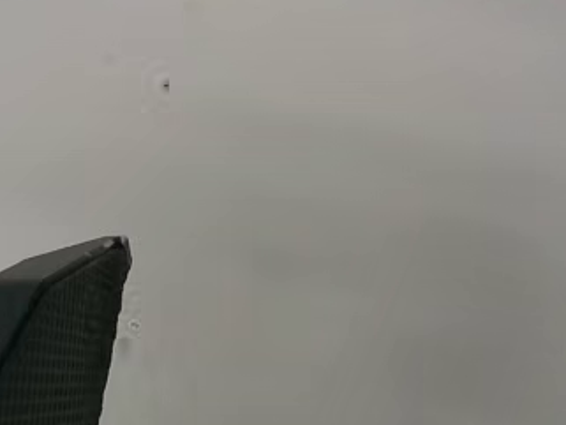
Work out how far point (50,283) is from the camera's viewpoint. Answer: roughly 7.8 centimeters
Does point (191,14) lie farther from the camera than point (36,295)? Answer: yes
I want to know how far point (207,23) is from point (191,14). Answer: roughly 0.6 centimeters
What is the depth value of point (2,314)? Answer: roughly 7.1 centimeters
